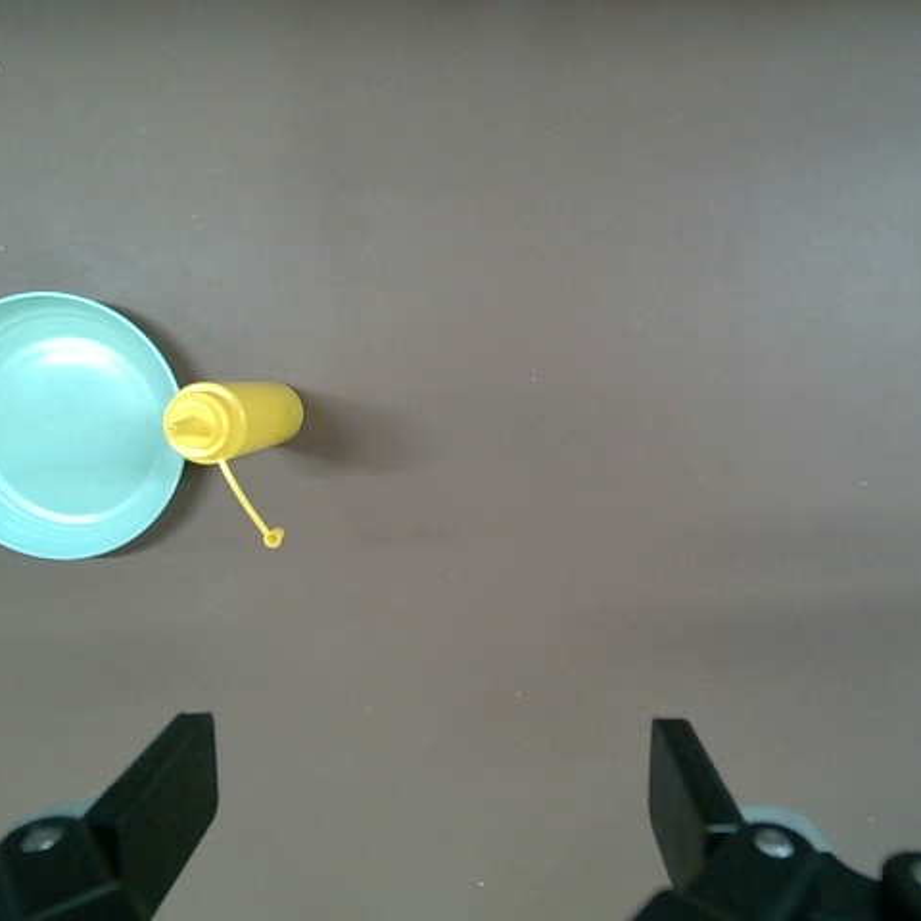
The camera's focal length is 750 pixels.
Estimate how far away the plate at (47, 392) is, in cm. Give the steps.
Actual size ≈ 19.9 cm
Edge pixels: (40, 291), (60, 559)
Apparent size = √((60 − 40)² + (559 − 291)²) = 269 px
Depth = focal length × actual size / apparent size = 750 × 19.9 / 269 = 55.5 cm
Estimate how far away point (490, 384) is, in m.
0.560
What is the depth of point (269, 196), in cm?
54.5
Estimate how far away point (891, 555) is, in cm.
57.5
